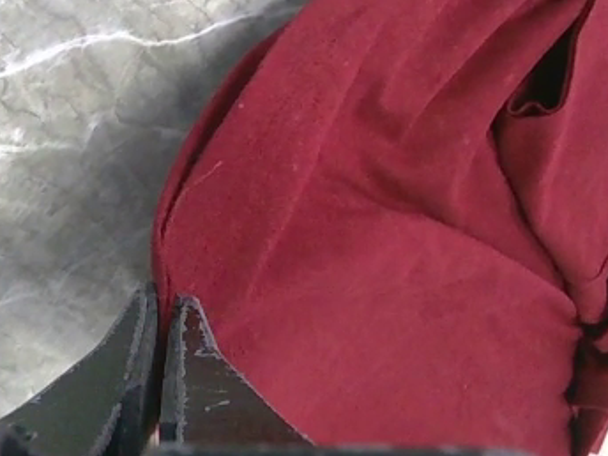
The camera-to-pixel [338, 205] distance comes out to 10 inches.
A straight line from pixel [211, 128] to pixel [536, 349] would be 11 inches long.
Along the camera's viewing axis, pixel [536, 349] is 16 inches out.
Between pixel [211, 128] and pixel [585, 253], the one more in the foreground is pixel [211, 128].
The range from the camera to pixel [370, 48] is 10 inches.
